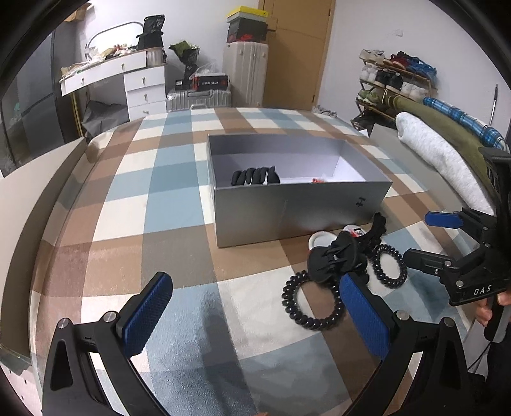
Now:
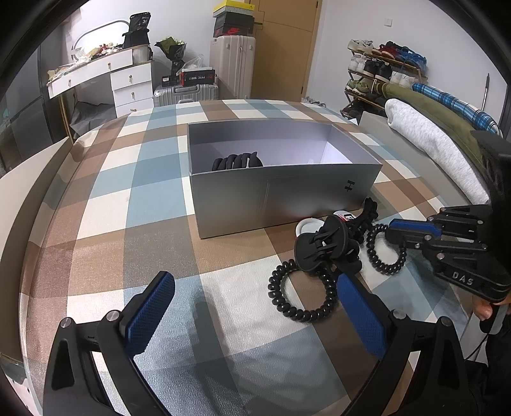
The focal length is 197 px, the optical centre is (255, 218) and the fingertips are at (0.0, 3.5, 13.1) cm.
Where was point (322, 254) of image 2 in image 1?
[333, 267]
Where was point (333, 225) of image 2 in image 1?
[344, 241]
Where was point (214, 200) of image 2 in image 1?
[233, 213]
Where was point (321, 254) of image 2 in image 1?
[332, 267]
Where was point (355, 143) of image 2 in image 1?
[367, 159]
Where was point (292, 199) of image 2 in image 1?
[306, 213]
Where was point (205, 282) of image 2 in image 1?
[222, 289]
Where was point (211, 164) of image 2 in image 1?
[231, 177]
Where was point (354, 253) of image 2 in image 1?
[362, 267]
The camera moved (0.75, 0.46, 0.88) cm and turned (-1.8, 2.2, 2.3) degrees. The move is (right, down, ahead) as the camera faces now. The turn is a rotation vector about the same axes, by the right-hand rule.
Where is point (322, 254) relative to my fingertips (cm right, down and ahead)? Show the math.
Same point in image 1: (333, 267)
Lens distortion: small
Corrected for the turn = (333, 267) rotated by (1.8, -2.2, -2.3) degrees = (326, 257)
Parallax in x = 326 - 322 = 4 px, too small to triangulate
Depth ≈ 12.6 cm
Right of the camera ≈ 4.5 cm
Down from the camera ≈ 2.4 cm
From the fingertips = (right, down, depth) - fingertips = (4.5, 2.4, 12.6) - (0.0, 3.5, 13.1) = (4.5, -1.1, -0.5) cm
Between the fingers? maybe
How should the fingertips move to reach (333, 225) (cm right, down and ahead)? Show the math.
Same point in image 1: (344, 241)
Lens distortion: small
Corrected for the turn = (344, 241) rotated by (1.8, -2.2, -2.3) degrees = (336, 231)
Parallax in y = 231 - 225 = 6 px, too small to triangulate
Depth ≈ 12.8 cm
Right of the camera ≈ 5.3 cm
Down from the camera ≈ 0.5 cm
From the fingertips = (right, down, depth) - fingertips = (5.3, 0.5, 12.8) - (0.0, 3.5, 13.1) = (5.3, -3.0, -0.3) cm
Between the fingers? no
